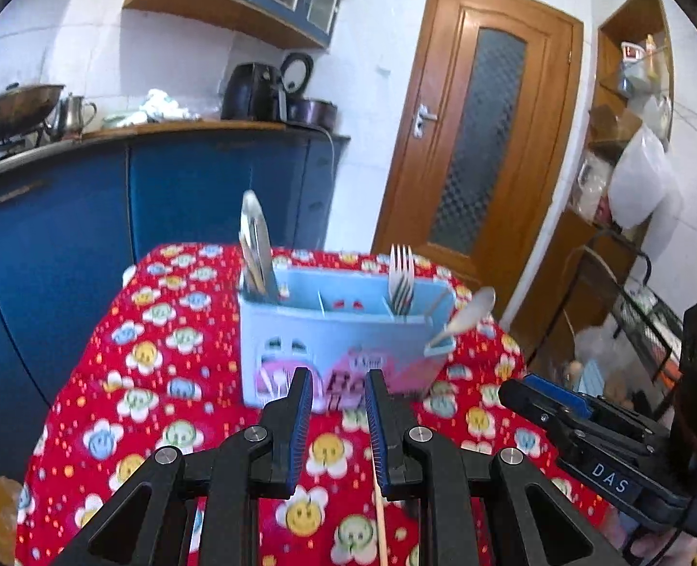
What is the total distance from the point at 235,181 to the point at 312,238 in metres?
0.767

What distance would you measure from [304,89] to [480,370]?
1.704 m

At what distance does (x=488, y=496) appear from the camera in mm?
59

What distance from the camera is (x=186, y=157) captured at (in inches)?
25.08

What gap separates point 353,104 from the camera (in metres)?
1.418

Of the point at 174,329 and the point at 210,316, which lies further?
the point at 210,316

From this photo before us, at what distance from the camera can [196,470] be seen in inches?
2.38

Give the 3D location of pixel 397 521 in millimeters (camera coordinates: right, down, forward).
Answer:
(37, 173, 163)

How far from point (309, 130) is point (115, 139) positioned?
91.3cm

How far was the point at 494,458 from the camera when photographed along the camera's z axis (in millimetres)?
64

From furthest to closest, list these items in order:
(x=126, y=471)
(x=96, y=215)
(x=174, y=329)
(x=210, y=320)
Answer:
1. (x=96, y=215)
2. (x=210, y=320)
3. (x=174, y=329)
4. (x=126, y=471)

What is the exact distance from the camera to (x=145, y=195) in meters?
0.565

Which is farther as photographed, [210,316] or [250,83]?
[250,83]

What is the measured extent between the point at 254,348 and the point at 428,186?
1445mm

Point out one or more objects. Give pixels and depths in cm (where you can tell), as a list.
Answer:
- spoon [469, 317]: 26.7 cm
- wooden chopstick [381, 529]: 15.4 cm
- table [146, 384]: 22.9 cm
- wire rack [638, 307]
- light blue utensil caddy [339, 341]: 21.3 cm
- wooden door [483, 139]: 125.9 cm

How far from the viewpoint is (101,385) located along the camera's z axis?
19.8 centimetres

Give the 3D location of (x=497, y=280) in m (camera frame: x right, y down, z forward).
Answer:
(0.830, -0.023, 1.519)

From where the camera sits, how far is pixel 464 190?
1.407 meters
